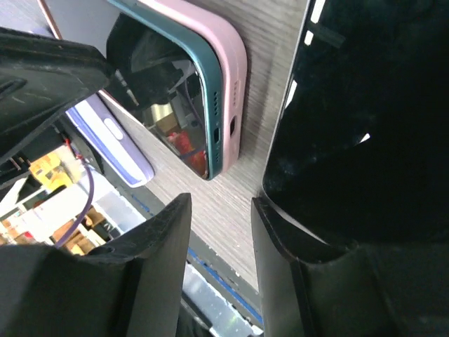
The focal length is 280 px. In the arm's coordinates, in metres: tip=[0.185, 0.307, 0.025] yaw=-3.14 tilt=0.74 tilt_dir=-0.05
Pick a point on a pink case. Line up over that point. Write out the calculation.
Pink case: pixel (206, 24)
Spot straight below the gripper: (237, 186)
Gap right in the image ≈ -0.008 m
Gap up in the image ≈ 0.089 m
Image right, in the arm's axes = (cos(yaw), sin(yaw)) = (cos(-3.14), sin(-3.14)) = (-1.000, -0.002)
Image up, in the arm's axes = (-sin(yaw), cos(yaw)) = (0.002, -1.000)
Move = gap right · image right + gap up · image up = -0.008 · (-1.000, -0.002) + 0.089 · (0.002, -1.000) = (0.008, -0.089) m
Goal = tip + move = (0.185, 0.307) + (0.008, -0.089) = (0.193, 0.218) m
Length of the move = √(0.008² + (-0.089)²) = 0.089 m
Lined up to begin with (within 0.02 m)? 0.089 ≥ 0.02, so no
